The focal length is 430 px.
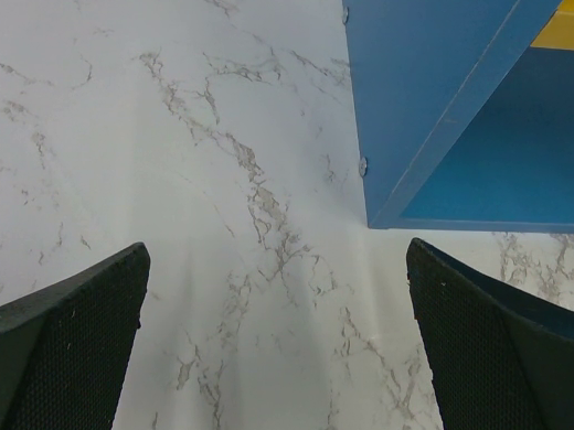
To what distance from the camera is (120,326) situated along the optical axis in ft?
0.41

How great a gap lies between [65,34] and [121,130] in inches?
3.57

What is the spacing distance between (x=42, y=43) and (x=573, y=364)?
1.051 feet

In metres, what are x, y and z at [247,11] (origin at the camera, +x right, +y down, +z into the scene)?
(-0.028, -0.148, 0.306)

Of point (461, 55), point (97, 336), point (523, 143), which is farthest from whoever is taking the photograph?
point (523, 143)

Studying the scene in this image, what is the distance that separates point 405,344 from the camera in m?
0.21

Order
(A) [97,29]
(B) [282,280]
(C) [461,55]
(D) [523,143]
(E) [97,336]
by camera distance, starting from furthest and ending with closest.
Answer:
(A) [97,29] → (D) [523,143] → (B) [282,280] → (C) [461,55] → (E) [97,336]

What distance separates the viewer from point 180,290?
0.21m

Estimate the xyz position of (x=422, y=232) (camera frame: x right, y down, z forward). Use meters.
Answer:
(0.075, 0.009, 0.241)

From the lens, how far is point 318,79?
283mm

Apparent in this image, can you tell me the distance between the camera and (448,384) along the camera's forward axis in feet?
0.39

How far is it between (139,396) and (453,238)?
178 millimetres

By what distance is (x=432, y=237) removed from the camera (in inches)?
9.45

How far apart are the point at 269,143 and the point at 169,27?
0.12m

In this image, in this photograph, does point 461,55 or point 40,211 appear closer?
point 461,55

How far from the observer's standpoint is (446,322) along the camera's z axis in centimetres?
11.8

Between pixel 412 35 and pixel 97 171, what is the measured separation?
0.578 ft

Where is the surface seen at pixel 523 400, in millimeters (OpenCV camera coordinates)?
(44, 34, 81)

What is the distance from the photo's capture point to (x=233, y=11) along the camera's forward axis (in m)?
0.30

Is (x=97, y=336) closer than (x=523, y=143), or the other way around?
(x=97, y=336)

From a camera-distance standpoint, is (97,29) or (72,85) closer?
(72,85)

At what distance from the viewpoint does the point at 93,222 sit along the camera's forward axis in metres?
0.22

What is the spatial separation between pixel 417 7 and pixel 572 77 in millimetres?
184
